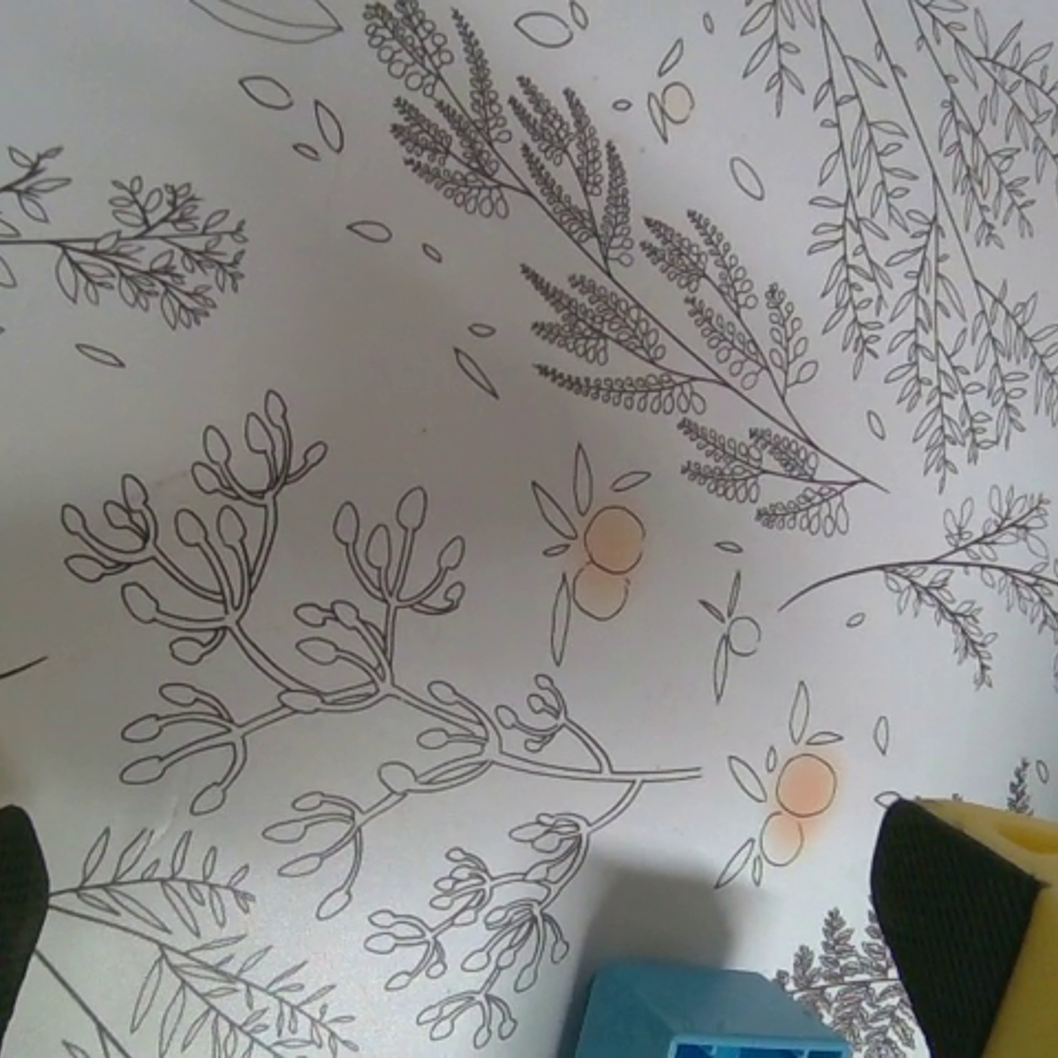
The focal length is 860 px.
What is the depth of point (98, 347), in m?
0.10
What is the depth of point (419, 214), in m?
0.12
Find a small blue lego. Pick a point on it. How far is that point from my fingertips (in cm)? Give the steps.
Where the fingertips would meet: pixel (456, 844), depth: about 9.4 cm
Small blue lego: pixel (649, 1008), depth: about 11.9 cm
Forward = object depth - fingertip depth = 11.9 - 9.4 = 2.5 cm
Right of the fingertips: about 2.7 cm
Down from the fingertips: about 3.2 cm
Distance = sqrt(forward^2 + right^2 + down^2) = sqrt(2.5^2 + 2.7^2 + 3.2^2) = 4.9 cm
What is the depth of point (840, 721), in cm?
14.9
